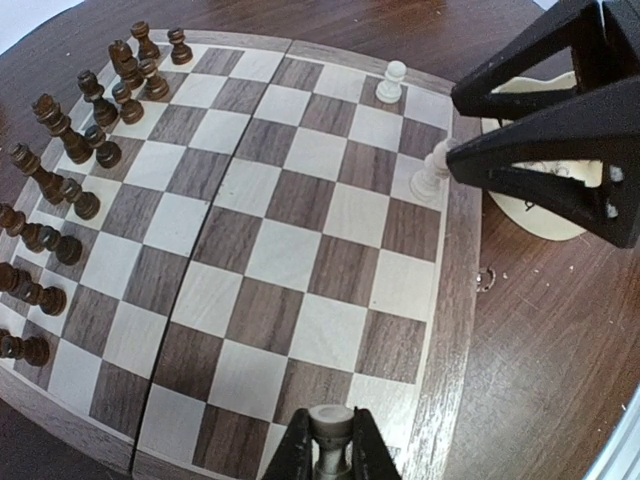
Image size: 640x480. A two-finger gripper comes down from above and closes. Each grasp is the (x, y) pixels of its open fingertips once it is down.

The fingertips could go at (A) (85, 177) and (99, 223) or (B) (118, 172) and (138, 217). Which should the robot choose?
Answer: A

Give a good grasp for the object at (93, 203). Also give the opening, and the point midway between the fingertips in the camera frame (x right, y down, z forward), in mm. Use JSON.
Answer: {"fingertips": [[79, 175], [90, 236]], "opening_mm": 43, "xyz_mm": [-135, -25, 150]}

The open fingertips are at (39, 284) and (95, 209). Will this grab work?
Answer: No

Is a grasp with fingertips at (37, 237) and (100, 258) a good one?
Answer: Yes

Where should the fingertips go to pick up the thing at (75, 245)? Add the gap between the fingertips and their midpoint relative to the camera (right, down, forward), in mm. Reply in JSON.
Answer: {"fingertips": [[30, 260], [106, 237]], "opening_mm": 54, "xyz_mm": [-139, 0, 141]}

